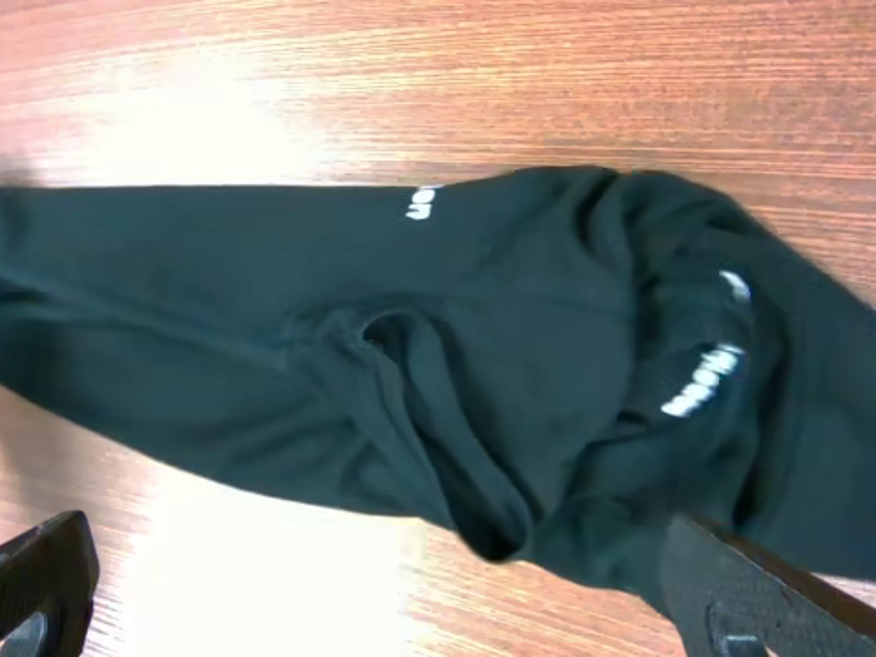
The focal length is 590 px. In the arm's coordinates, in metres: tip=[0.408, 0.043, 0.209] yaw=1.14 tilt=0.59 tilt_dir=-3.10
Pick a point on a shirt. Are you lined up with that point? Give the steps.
Shirt: at (362, 367)
Where the gripper would land: (517, 435)
Offset right in the image ≈ -0.083 m
Offset up in the image ≈ 0.034 m
Image right, in the arm's axes = (cos(yaw), sin(yaw)) = (cos(1.14), sin(1.14)) = (0.418, 0.909)
Image up, in the arm's axes = (-sin(yaw), cos(yaw)) = (-0.909, 0.418)
Move = offset right * image right + offset up * image up = -0.083 * (0.418, 0.909) + 0.034 * (-0.909, 0.418) = (-0.066, -0.061) m
Target = tip + move = (0.408, 0.043) + (-0.066, -0.061) = (0.342, -0.018) m
Length of the move = sqrt((-0.066)^2 + (-0.061)^2) = 0.090 m
Lined up (within 0.02 m)? 0.090 >= 0.02, so no
